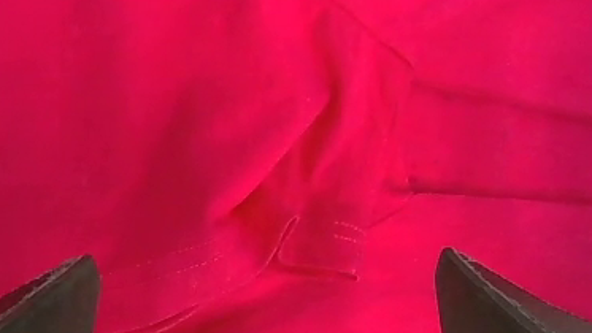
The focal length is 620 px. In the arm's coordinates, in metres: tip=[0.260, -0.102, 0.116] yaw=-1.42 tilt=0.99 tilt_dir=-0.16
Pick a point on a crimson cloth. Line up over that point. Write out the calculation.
Crimson cloth: at (256, 61)
Where the gripper would land: (177, 256)
Offset right in the picture ≈ 0.035 m
Offset up in the picture ≈ 0.075 m
Picture right, in the arm's axes = (cos(yaw), sin(yaw)) = (cos(-1.42), sin(-1.42)) = (0.150, -0.989)
Picture up, in the arm's axes = (-sin(yaw), cos(yaw)) = (0.989, 0.150)
Move = offset right × picture right + offset up × picture up = 0.035 × (0.150, -0.989) + 0.075 × (0.989, 0.150) = (0.079, -0.023) m
Goal = tip + move = (0.260, -0.102) + (0.079, -0.023) = (0.339, -0.125) m
Length of the move = √(0.079² + (-0.023)²) = 0.082 m
Already lined up (within 0.02 m)? 0.082 ≥ 0.02, so no
